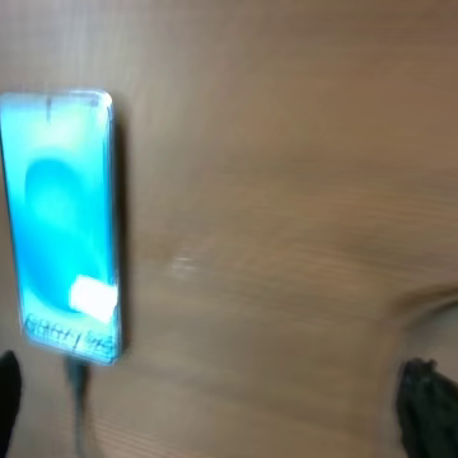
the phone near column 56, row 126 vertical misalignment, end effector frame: 3.1 centimetres up
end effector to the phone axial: 14.2 centimetres
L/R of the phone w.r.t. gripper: Left
